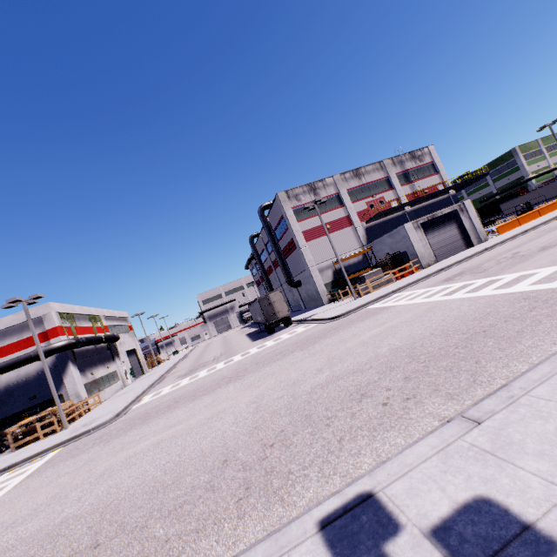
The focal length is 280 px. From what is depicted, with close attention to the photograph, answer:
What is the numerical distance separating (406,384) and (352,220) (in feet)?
104

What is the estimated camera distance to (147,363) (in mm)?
51781

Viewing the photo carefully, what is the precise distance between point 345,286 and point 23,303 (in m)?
30.4

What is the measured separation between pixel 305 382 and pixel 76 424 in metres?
20.3

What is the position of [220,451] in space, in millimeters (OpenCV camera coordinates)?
(-1455, 4342, 7000)

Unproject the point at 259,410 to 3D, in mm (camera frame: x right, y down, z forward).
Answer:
(-584, 4113, 8688)

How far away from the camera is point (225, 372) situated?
17.5m

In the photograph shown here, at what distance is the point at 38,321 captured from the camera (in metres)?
26.4

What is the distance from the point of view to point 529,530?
2414 mm

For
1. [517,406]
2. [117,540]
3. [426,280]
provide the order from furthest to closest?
[426,280] > [117,540] > [517,406]

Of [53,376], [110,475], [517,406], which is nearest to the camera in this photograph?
[517,406]

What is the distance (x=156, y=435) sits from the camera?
10516 mm

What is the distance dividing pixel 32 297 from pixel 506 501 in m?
26.8

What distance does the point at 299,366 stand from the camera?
11789mm

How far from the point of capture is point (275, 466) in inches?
211

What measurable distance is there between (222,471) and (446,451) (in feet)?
15.0

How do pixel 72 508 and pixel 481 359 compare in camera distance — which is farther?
pixel 72 508

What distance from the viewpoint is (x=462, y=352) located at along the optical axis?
22.7 ft

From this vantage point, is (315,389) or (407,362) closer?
(407,362)

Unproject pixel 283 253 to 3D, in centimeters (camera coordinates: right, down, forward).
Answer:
(72, -371, 4166)

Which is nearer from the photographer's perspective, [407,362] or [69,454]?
[407,362]

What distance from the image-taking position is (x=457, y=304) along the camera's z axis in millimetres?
11383

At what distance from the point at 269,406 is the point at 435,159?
44177 mm
